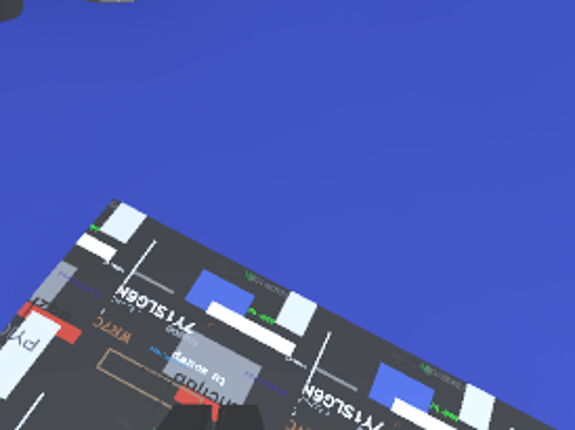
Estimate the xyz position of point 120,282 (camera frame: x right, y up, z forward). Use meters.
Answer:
(-0.040, -0.016, 0.219)

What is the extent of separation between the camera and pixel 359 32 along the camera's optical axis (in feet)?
1.12

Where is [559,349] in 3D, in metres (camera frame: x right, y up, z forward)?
(0.079, -0.039, 0.263)

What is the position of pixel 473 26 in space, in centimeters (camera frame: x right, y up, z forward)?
(8.0, 8.1, 37.0)

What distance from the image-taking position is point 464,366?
0.816 ft

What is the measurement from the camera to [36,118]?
0.860 feet

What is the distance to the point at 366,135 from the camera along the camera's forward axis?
301 mm

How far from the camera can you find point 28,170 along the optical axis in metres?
0.25

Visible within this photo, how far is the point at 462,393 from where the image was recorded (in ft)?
0.74

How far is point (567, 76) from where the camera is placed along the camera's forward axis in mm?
365

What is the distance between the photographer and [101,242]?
8.85 inches

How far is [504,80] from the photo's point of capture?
34.9 centimetres
